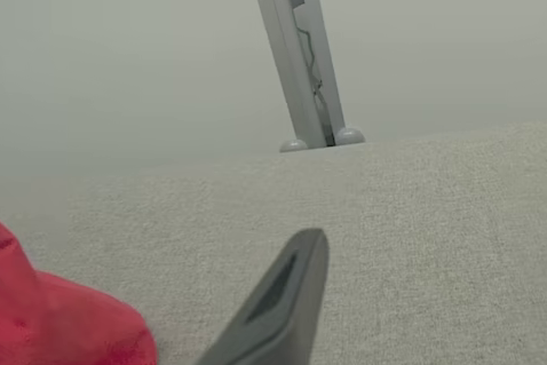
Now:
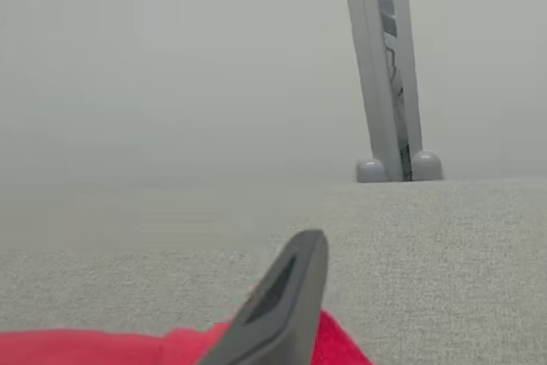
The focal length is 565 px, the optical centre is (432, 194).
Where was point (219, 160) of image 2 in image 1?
[140, 156]
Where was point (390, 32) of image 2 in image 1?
[301, 12]
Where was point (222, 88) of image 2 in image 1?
[135, 81]
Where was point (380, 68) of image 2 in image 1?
[295, 48]
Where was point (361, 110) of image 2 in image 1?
[280, 92]
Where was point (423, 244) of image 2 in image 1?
[335, 195]
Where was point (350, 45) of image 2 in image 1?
[262, 27]
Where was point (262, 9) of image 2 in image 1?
out of view
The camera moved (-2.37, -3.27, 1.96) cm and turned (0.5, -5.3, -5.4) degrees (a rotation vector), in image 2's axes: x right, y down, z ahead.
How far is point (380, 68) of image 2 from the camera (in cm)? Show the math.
Match in image 1: (295, 48)
Lens distortion: small
With the camera's turn undone = (295, 48) rotated by (-0.5, 5.3, 5.4) degrees = (363, 46)
Shift in y = 46 − 68 = -22 px
Pixels from centre = 46 − 194 = -148 px
Depth = (focal length × move down − pixels from centre × move ahead) ÷ shift = (565 × (-3.27) − (-148) × 1.96) ÷ (-22) = (-1847.55 − (-290.08)) ÷ (-22) = -1557.47 ÷ (-22) = 70.8 cm
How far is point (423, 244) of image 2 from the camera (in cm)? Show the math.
Match in image 1: (335, 195)
Lens distortion: small
With the camera's turn undone = (335, 195) rotated by (-0.5, 5.3, 5.4) degrees = (388, 193)
Shift in y = 193 − 244 = -51 px
Pixels from centre = 193 − 194 = -1 px
Depth = (focal length × move down − pixels from centre × move ahead) ÷ shift = (565 × (-3.27) − (-1) × 1.96) ÷ (-51) = (-1847.55 − (-1.96)) ÷ (-51) = -1845.59 ÷ (-51) = 36.2 cm
